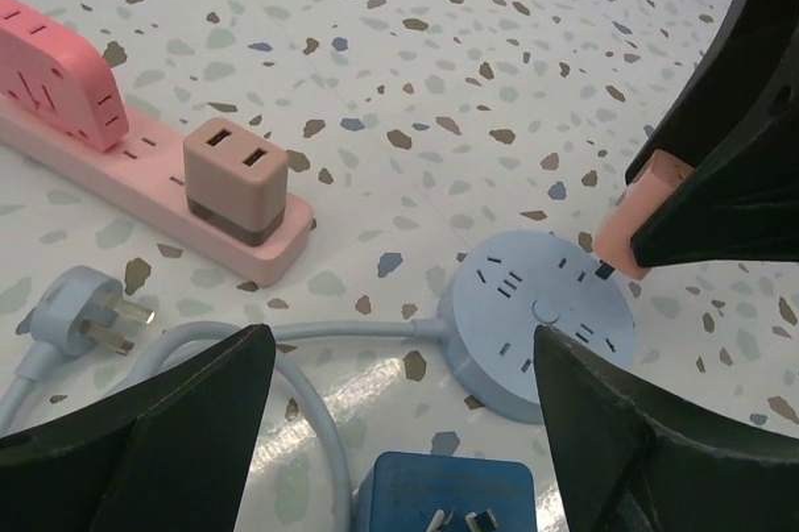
### If a finger tracing straight across the picture must touch the pink plug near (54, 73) before the light blue round socket, does it start from the right or left?
left

### Would pulling the pink plug to the left bring it closer to the centre of the photo?
no

### Scanning this photo from bottom to top, which of the pink plug or the light blue round socket do you reach last?
the pink plug

### On a centred gripper, which side is a bumper pad against the light blue round socket least needed, left or right?
left

### If this photo were flipped upside down, would the pink plug appear below the light blue round socket?
yes

